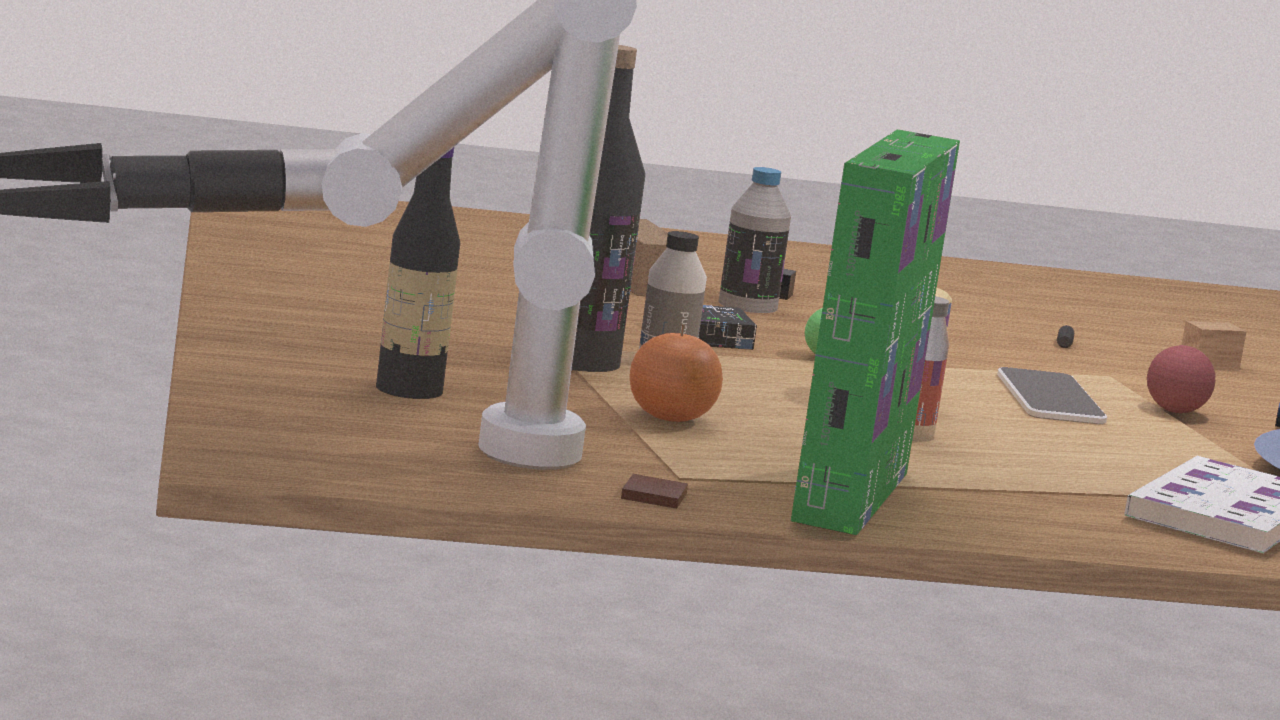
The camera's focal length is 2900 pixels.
Find the distance between the ball @ (1181, 379) and the phone @ (1051, 395). Answer in centimetres. A rough figure will do. Write numbers in words.
Answer:
Thirteen centimetres.
Estimate the camera's range to the surface at (306, 445). Answer in centimetres. A rough figure will do. Write numbers in words.
Answer:
Two hundred thirty-seven centimetres.
Depth to the surface at (646, 483), please. Answer in centimetres. A rough figure will do. Write numbers in words.
Answer:
Two hundred thirty-six centimetres.
